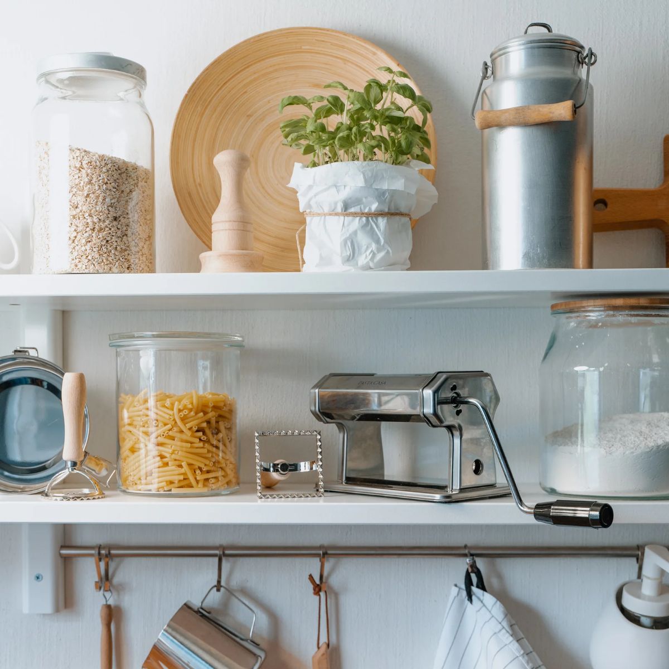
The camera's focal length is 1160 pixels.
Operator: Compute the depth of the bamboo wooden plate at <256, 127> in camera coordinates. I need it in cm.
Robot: Approx. 145.3 centimeters
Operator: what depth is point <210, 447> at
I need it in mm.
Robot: Approx. 1316 millimeters
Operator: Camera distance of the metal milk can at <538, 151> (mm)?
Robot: Approx. 1278 millimeters
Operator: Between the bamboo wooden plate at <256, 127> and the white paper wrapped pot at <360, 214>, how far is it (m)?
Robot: Approx. 0.256 meters
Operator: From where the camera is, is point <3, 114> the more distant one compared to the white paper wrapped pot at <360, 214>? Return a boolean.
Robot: True
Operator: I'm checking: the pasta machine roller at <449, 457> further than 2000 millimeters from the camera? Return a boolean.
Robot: False
